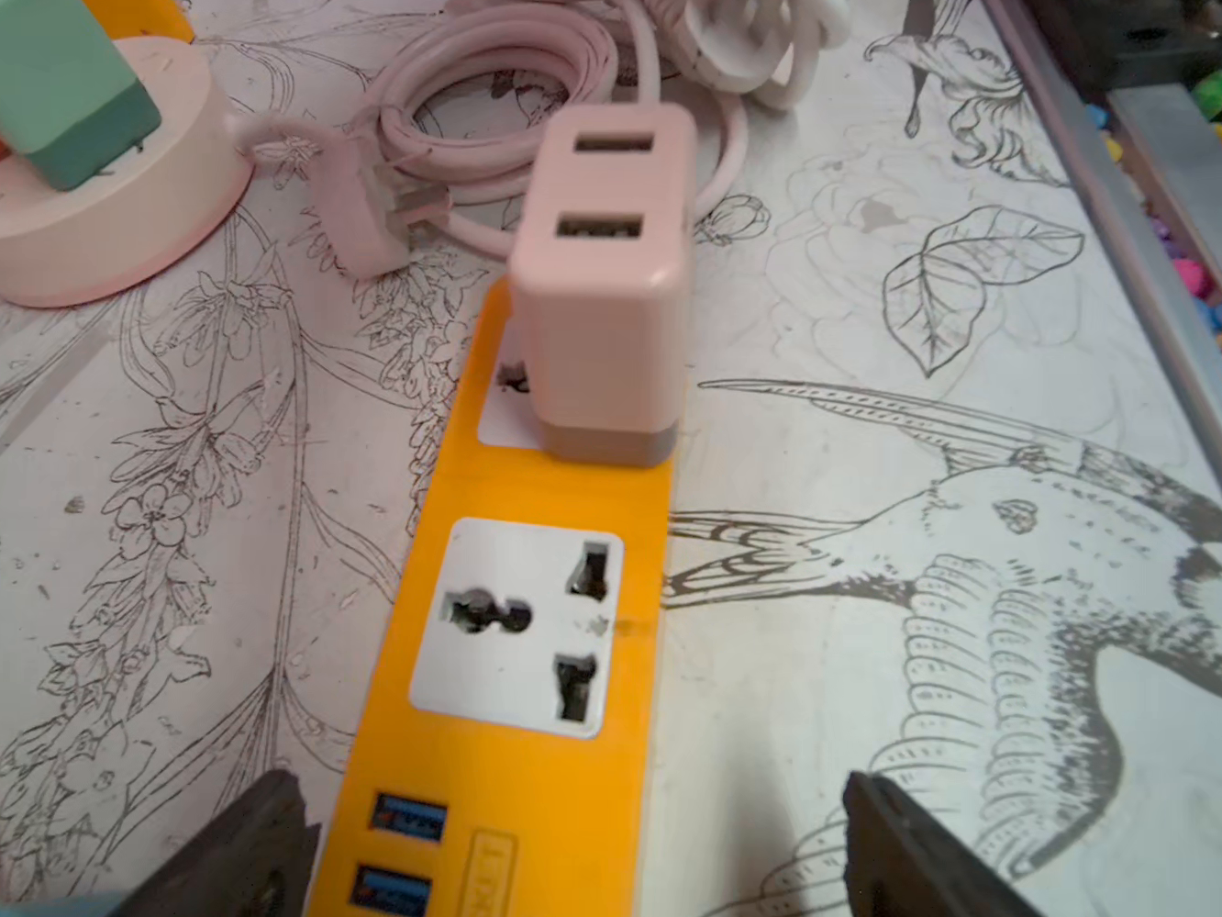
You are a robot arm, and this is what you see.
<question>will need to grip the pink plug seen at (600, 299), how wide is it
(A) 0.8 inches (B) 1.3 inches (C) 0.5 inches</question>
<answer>(B)</answer>
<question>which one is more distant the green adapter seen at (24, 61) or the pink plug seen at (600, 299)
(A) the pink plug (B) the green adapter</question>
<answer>(B)</answer>
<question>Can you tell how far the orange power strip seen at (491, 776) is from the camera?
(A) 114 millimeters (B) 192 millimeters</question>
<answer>(A)</answer>
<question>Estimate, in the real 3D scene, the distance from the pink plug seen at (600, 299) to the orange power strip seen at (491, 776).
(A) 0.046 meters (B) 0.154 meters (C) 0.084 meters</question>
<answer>(C)</answer>
